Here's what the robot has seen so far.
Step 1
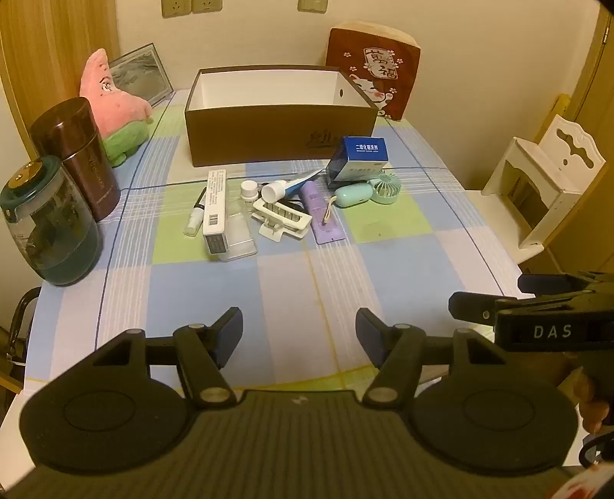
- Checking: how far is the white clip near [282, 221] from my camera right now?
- 15.3 in
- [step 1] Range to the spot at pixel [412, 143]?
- 24.6 in
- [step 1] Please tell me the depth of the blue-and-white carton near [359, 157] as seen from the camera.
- 15.0 in
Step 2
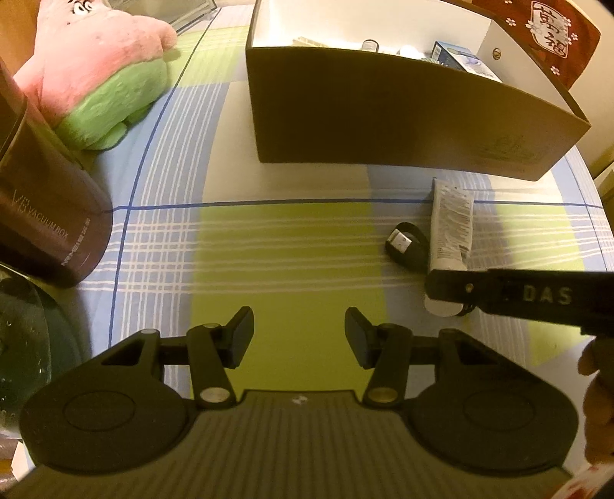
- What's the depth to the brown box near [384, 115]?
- 7.6 in
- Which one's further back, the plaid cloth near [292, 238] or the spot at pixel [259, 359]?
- The plaid cloth near [292, 238]
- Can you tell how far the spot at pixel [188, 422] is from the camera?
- 2.0 in
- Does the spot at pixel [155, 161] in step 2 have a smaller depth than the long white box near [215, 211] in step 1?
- Yep
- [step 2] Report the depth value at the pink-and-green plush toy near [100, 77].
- 6.9 in
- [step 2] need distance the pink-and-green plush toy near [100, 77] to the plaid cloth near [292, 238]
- 9.0 in
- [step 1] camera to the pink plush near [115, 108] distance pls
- 16.1 in
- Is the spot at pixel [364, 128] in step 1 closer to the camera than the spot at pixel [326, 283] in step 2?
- Nope
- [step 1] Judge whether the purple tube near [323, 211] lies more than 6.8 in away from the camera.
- Yep
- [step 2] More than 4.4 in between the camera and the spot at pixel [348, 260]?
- Yep
